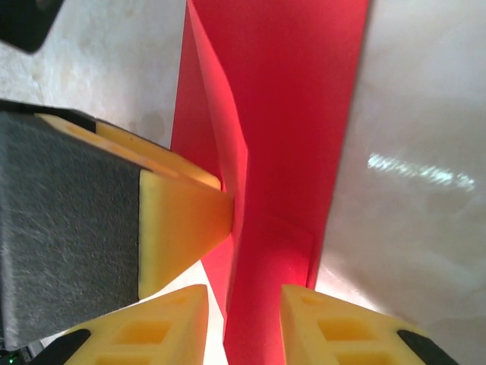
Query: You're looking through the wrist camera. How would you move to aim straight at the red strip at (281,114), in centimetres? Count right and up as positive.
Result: 1.4, 4.8
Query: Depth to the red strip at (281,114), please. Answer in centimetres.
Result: 11.1
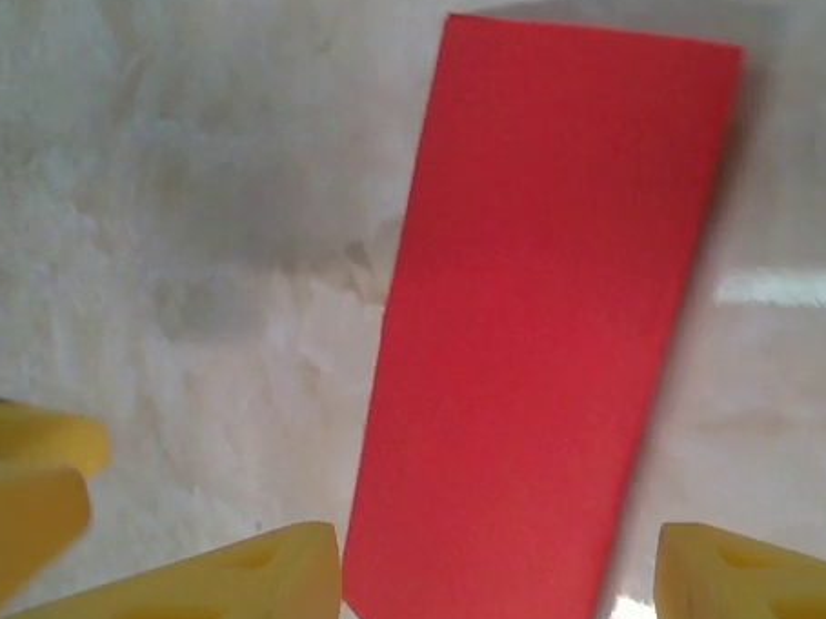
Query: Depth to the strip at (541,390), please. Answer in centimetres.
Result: 18.5
